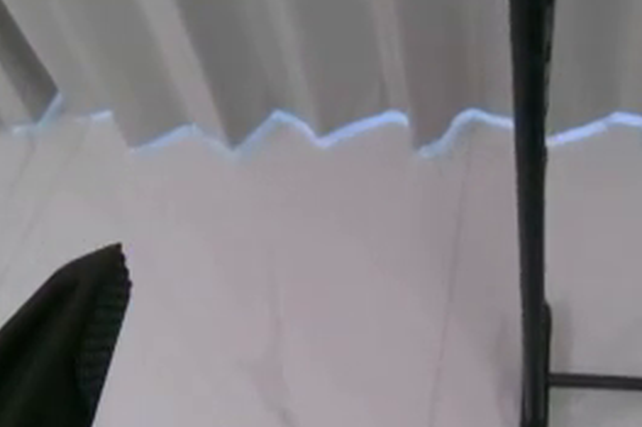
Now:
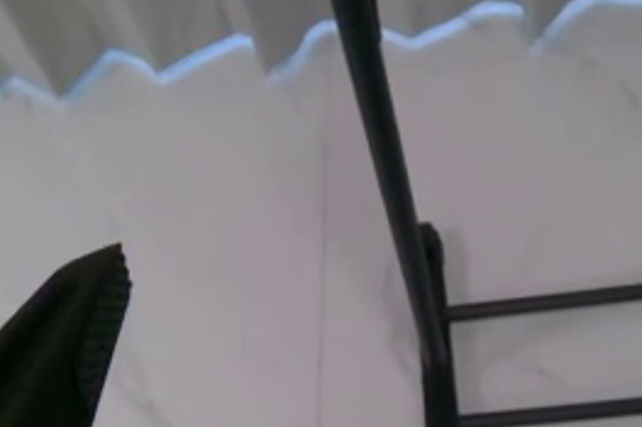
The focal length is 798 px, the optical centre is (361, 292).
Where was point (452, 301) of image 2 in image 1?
[554, 369]
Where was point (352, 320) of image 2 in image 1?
[466, 372]
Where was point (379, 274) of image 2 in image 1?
[494, 336]
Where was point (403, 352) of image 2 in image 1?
[507, 407]
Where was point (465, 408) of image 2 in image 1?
out of view
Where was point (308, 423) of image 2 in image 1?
out of view
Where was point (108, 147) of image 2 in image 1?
[272, 188]
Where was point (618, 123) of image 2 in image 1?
out of view
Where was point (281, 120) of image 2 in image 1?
[424, 187]
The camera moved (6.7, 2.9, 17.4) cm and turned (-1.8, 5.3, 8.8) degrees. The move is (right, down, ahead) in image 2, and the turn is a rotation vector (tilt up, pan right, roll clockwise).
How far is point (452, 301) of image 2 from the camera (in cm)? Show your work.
In image 1: (554, 369)
Lens distortion: small
Corrected for the turn = (554, 369) rotated by (1.8, -5.3, -8.8) degrees = (485, 318)
Parallax in x = 485 - 452 = 33 px
Pixels from centre = 485 - 361 = 124 px
Depth = (focal length × move right - pixels from centre × move ahead) / parallax = (798 × 6.7 - 124 × 17.4) / 33 = (5346.6 - 2157.6) / 33 = 3189 / 33 = 96.6 cm
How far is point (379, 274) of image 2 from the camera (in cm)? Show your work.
In image 1: (494, 336)
Lens distortion: small
Corrected for the turn = (494, 336) rotated by (1.8, -5.3, -8.8) degrees = (422, 296)
Parallax in x = 422 - 379 = 43 px
Pixels from centre = 422 - 361 = 61 px
Depth = (focal length × move right - pixels from centre × move ahead) / parallax = (798 × 6.7 - 61 × 17.4) / 43 = (5346.6 - 1061.4) / 43 = 4285.2 / 43 = 99.7 cm
